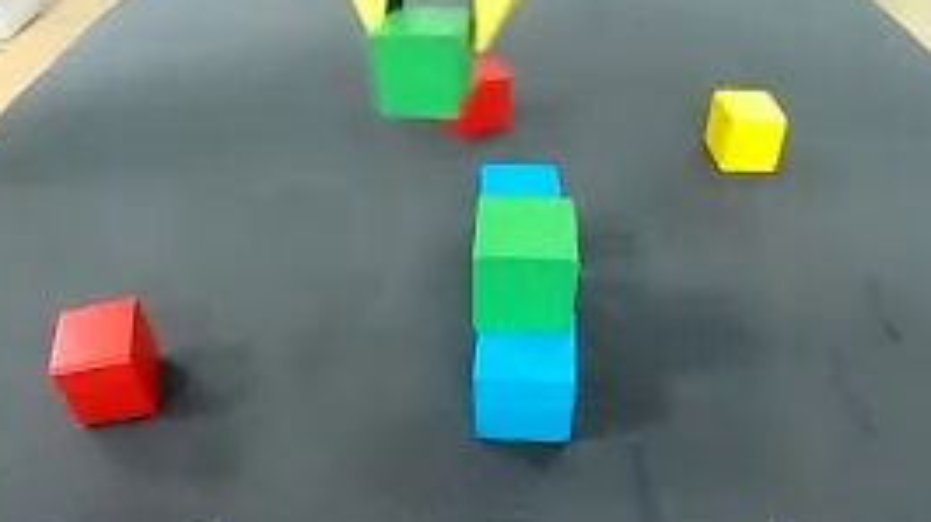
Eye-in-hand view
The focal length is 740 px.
Query: I'd like to know which is nearer the camera: the yellow cube near (747, 134) or the blue cube near (526, 373).
Result: The closer one is the blue cube.
Query: How wide does the hand have to open to take the blue cube near (526, 373) (inches)?
Result: Maybe 1.2 inches.
Query: I'm wondering whether the green cube near (526, 232) is less wide than 2 inches.
Result: Yes
Query: please estimate depth for the green cube near (526, 232)
I need it in inches.
Result: I'd estimate 8.5 inches.
Query: Tell me the distance between the camera and the red cube near (106, 352). I need it in inches.
Result: The depth is 8.4 inches.
